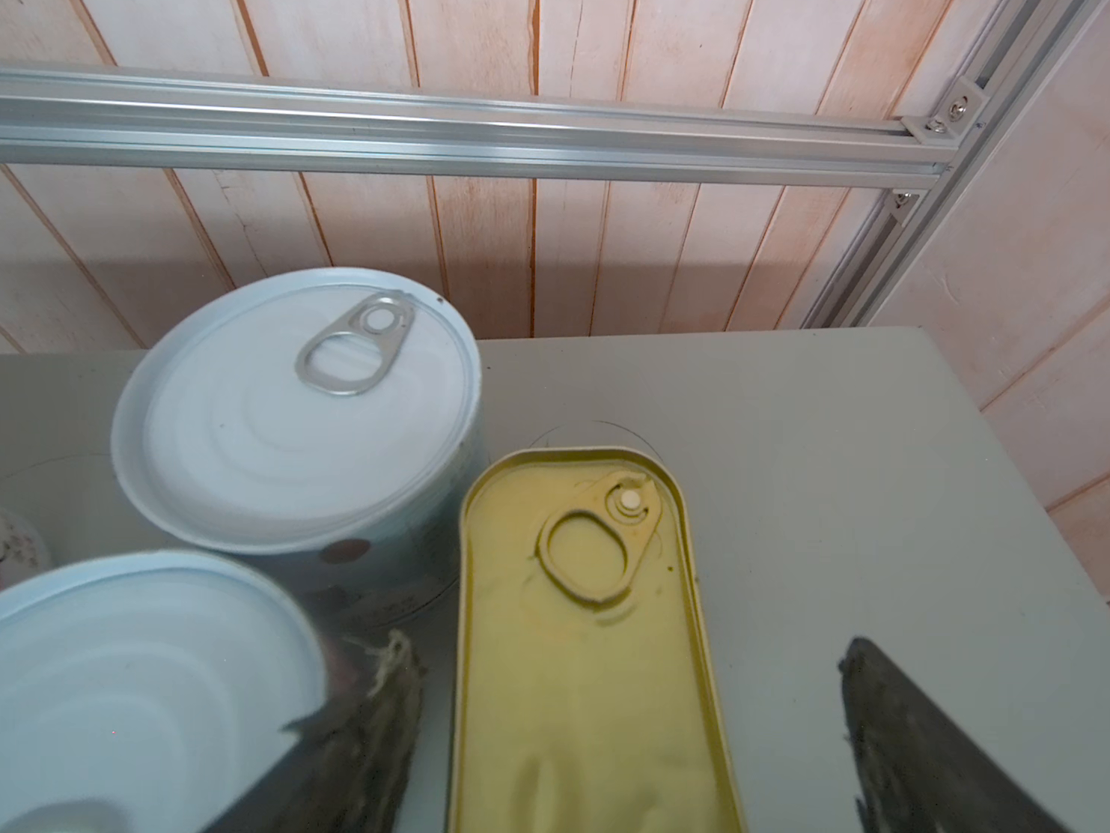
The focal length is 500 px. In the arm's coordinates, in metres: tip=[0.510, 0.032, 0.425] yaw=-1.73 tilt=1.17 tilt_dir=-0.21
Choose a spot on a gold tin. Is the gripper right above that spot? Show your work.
Gold tin: at (581, 642)
Going straight down, the gripper lands at: (613, 685)
Offset right in the image ≈ -0.006 m
Offset up in the image ≈ 0.007 m
Image right, in the arm's axes = (cos(yaw), sin(yaw)) = (cos(-1.73), sin(-1.73)) = (-0.159, -0.987)
Image up, in the arm's axes = (-sin(yaw), cos(yaw)) = (0.987, -0.159)
Move = offset right × image right + offset up × image up = -0.006 × (-0.159, -0.987) + 0.007 × (0.987, -0.159) = (0.008, 0.005) m
Goal = tip + move = (0.510, 0.032) + (0.008, 0.005) = (0.518, 0.037) m
Distance to move = √(0.008² + 0.005²) = 0.009 m
Lined up (within 0.02 m)? 0.009 < 0.02, so yes
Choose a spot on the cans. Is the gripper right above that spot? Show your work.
Cans: at (295, 415)
Going straight down, the gripper lands at: (613, 685)
Offset right in the image ≈ -0.075 m
Offset up in the image ≈ 0.047 m
Image right, in the arm's axes = (cos(yaw), sin(yaw)) = (cos(-1.73), sin(-1.73)) = (-0.159, -0.987)
Image up, in the arm's axes = (-sin(yaw), cos(yaw)) = (0.987, -0.159)
Move = offset right × image right + offset up × image up = -0.075 × (-0.159, -0.987) + 0.047 × (0.987, -0.159) = (0.058, 0.067) m
Goal = tip + move = (0.510, 0.032) + (0.058, 0.067) = (0.568, 0.099) m
Distance to move = √(0.058² + 0.067²) = 0.089 m
Lined up (within 0.02 m)? 0.089 ≥ 0.02, so no
